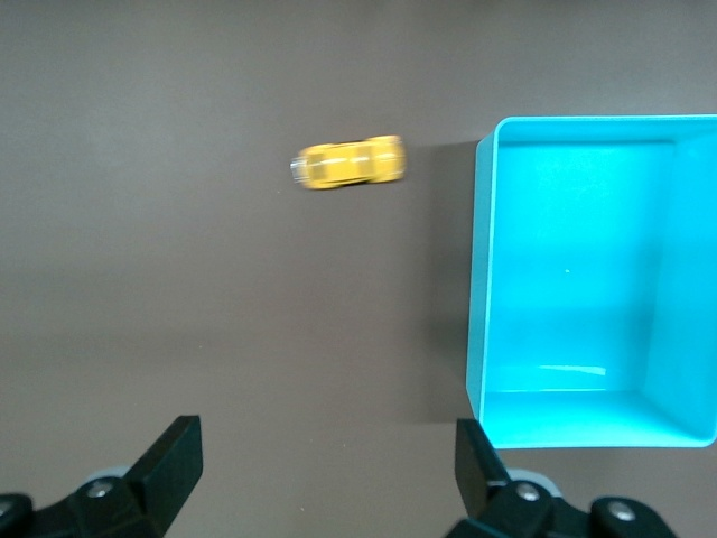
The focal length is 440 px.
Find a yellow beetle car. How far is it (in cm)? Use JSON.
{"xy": [348, 165], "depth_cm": 47.7}
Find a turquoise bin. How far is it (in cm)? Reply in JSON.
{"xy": [484, 291], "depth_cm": 42.5}
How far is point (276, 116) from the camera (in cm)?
47.2
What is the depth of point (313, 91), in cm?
46.7
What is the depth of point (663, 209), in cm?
48.6
